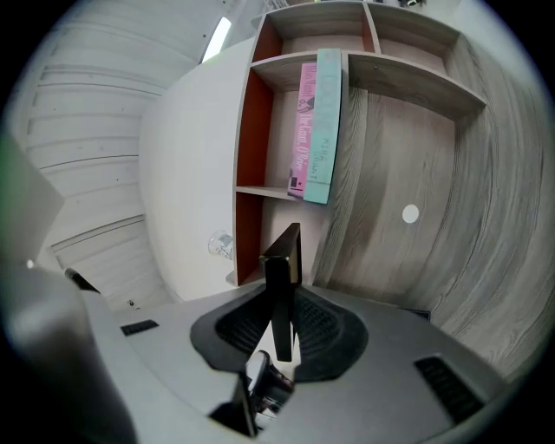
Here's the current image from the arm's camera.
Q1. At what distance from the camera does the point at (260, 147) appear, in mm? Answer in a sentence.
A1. The distance between the lens and the point at (260, 147) is 329 mm.

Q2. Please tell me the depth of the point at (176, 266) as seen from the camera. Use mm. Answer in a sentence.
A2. From the viewpoint of this photo, the point at (176, 266) is 921 mm away.

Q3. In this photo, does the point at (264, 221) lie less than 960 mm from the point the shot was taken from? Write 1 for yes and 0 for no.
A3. 1

